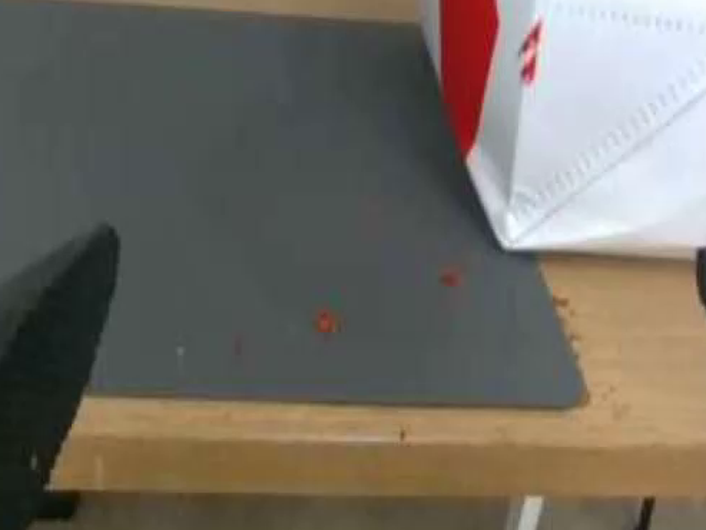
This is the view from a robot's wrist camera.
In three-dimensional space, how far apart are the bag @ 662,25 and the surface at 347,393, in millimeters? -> Somewhere around 184mm.
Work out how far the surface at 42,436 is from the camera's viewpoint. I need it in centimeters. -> About 9.2cm from the camera.
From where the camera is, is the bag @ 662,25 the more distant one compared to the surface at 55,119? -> no
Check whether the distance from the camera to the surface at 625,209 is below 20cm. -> no
